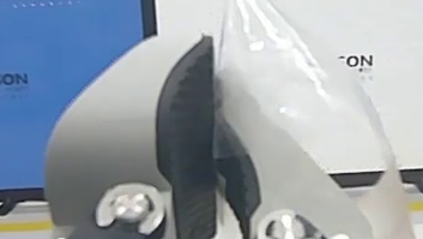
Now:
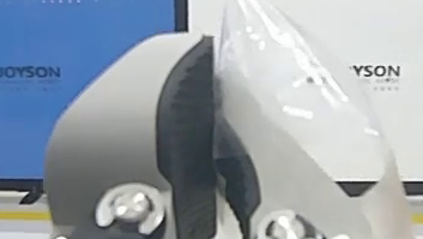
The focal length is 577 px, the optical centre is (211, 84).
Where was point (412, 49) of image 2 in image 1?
[385, 38]
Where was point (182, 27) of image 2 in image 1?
[151, 26]
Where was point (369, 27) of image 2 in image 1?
[341, 18]
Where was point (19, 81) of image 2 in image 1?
out of view
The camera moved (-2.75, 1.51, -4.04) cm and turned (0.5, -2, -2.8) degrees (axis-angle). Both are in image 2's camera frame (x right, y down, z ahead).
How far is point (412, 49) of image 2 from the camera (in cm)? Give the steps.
Same point in image 1: (385, 38)
Lens distortion: small
Without the rotation = (385, 38) rotated by (-0.5, 2, 2.8) degrees = (409, 52)
Shift in x = 409 - 412 = -3 px, too small to triangulate
Depth by eye ≈ 241.0 cm
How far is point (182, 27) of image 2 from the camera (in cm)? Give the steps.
Same point in image 1: (151, 26)
Lens distortion: small
Without the rotation = (151, 26) rotated by (-0.5, 2, 2.8) degrees = (174, 29)
Shift in x = 174 - 182 = -8 px, too small to triangulate
Depth by eye ≈ 244.3 cm
